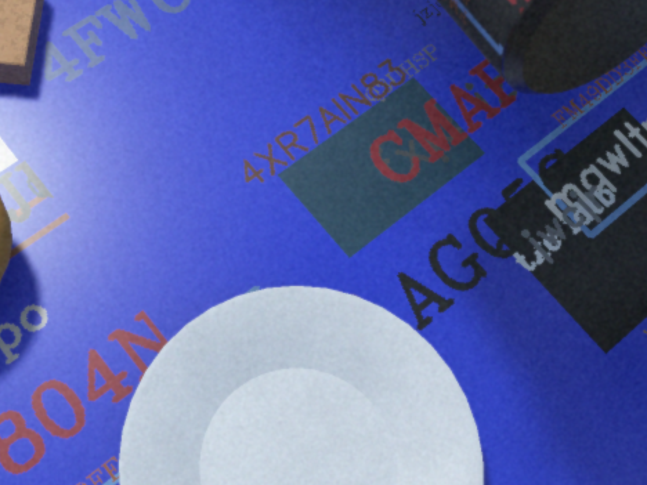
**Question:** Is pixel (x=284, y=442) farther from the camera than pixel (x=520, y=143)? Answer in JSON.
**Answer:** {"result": false}

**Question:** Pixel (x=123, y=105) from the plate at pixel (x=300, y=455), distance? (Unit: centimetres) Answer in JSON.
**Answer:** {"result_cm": 19.4}

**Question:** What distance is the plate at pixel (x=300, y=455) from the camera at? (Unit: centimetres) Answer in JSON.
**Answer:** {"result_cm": 47.3}

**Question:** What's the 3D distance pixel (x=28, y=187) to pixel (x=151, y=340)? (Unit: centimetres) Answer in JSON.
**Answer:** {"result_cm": 9.8}

